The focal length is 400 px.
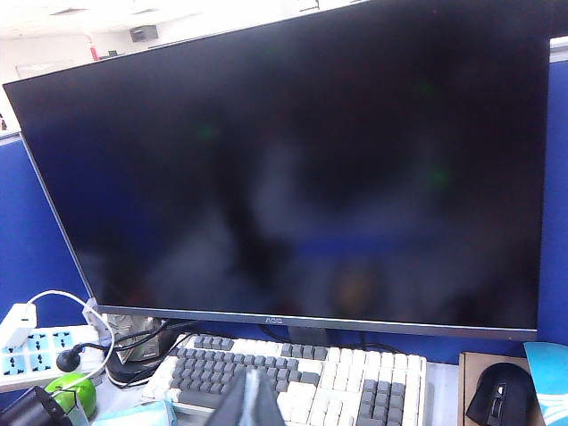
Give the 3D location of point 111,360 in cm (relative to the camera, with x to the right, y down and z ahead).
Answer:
(-30.4, 25.9, 72.2)

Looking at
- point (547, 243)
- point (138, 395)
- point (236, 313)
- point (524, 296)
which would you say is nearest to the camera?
point (524, 296)

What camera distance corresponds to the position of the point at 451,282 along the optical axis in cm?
45.3

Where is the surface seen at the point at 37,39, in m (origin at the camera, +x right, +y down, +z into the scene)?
(-3.268, -2.303, 5.438)

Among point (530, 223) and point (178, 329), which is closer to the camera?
point (530, 223)

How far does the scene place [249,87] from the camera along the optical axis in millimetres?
412

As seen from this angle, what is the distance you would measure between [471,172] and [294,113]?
0.182 metres

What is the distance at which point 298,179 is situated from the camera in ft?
1.461

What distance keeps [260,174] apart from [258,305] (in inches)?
7.73

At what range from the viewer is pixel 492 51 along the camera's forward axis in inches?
13.25

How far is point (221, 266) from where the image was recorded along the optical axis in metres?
0.540

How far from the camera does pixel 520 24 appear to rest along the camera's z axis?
1.057ft

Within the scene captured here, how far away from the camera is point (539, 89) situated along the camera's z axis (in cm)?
34.1

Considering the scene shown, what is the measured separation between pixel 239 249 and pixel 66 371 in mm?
416

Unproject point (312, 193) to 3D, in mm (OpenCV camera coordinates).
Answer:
(31, -22, 449)

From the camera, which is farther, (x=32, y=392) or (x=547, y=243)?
(x=547, y=243)

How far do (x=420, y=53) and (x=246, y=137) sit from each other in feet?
0.620

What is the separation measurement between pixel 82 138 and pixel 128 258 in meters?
0.176

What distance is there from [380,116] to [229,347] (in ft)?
1.608

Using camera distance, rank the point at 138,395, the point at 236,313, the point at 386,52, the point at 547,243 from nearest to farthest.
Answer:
the point at 386,52
the point at 547,243
the point at 236,313
the point at 138,395

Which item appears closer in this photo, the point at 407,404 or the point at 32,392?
the point at 32,392

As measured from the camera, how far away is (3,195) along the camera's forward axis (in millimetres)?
731

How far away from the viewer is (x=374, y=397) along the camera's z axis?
0.558 metres
